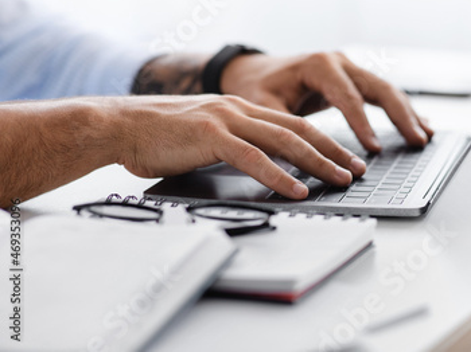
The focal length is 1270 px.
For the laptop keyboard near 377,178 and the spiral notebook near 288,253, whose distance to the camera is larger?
The laptop keyboard
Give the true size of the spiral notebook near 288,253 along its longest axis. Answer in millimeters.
170mm
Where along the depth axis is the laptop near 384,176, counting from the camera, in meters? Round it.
1.01m
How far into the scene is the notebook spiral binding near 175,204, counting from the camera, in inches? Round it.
36in
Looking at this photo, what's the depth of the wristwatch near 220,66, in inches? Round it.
50in
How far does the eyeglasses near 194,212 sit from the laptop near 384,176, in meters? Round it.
0.20m
